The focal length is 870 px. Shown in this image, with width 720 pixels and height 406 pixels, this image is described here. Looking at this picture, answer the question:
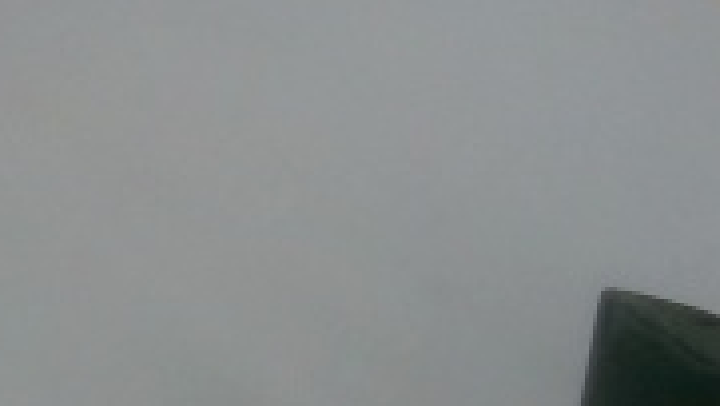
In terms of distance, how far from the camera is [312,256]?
245mm

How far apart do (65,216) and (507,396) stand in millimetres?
132

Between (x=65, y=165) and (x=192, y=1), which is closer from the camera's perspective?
(x=65, y=165)

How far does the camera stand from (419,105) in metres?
0.29

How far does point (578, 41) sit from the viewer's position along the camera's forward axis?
31.5 centimetres

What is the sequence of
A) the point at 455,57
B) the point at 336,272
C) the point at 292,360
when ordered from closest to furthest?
the point at 292,360 → the point at 336,272 → the point at 455,57

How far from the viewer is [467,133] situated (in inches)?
11.13

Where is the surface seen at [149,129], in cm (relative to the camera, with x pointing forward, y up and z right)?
(27.5, 2.4, -6.8)

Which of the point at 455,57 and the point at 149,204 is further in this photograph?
the point at 455,57

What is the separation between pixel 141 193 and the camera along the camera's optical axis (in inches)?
10.10

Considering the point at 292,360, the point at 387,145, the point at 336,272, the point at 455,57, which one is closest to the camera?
the point at 292,360

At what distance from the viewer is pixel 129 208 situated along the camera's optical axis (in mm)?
252

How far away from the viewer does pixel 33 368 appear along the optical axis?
0.21m

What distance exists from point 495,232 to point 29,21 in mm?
185

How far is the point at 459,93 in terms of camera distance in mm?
295

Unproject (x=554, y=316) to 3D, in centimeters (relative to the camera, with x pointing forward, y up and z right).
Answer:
(23.8, -3.0, 4.9)

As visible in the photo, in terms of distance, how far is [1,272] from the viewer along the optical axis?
0.23m

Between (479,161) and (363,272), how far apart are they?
5.6 centimetres

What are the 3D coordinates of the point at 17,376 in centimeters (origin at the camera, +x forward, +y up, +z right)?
(21.0, -4.5, -8.8)

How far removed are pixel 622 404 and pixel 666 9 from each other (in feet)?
0.85

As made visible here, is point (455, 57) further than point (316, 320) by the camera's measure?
Yes

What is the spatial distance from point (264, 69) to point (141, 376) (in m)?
0.12

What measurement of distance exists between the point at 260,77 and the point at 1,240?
10.4 centimetres
